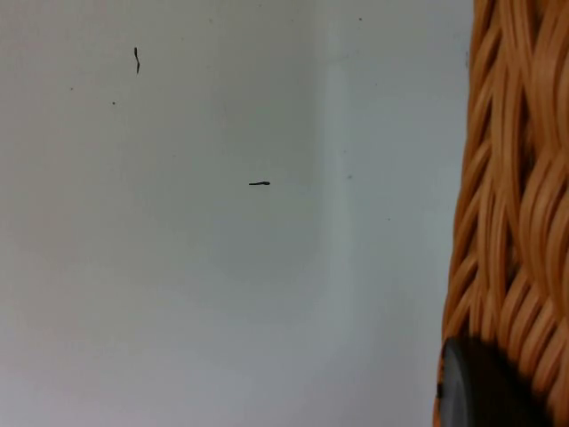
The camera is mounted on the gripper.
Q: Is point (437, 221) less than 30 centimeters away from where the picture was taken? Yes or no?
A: no
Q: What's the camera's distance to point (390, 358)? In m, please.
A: I'd estimate 0.425 meters.
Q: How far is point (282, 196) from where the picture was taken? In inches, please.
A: Close to 14.3 inches.
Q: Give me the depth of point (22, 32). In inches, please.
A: 11.2 inches from the camera.
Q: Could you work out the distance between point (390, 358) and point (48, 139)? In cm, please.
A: 28.8 centimeters
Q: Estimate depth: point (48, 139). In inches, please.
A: About 11.7 inches from the camera.
